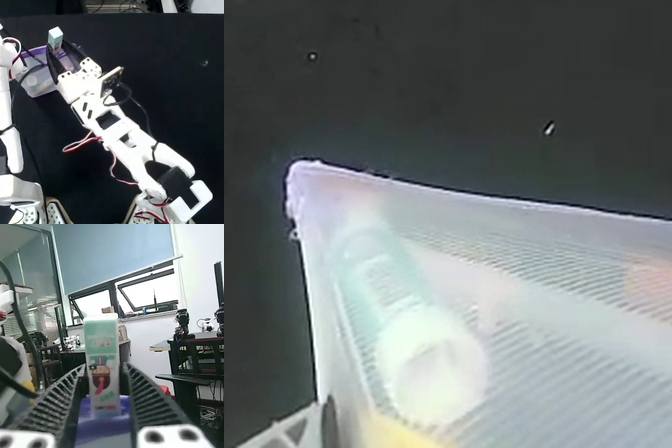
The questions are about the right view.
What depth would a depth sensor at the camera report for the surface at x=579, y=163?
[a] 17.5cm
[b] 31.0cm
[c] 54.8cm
[b] 31.0cm
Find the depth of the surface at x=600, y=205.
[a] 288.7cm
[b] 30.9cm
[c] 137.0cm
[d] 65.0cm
[b] 30.9cm
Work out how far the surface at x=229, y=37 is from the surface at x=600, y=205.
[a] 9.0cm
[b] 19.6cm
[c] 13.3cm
[c] 13.3cm
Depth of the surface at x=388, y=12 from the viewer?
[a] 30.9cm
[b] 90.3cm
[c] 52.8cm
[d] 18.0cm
[a] 30.9cm
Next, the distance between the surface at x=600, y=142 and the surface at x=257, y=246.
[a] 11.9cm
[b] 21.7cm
[a] 11.9cm
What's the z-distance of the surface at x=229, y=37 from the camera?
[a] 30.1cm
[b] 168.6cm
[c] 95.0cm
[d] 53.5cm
[a] 30.1cm
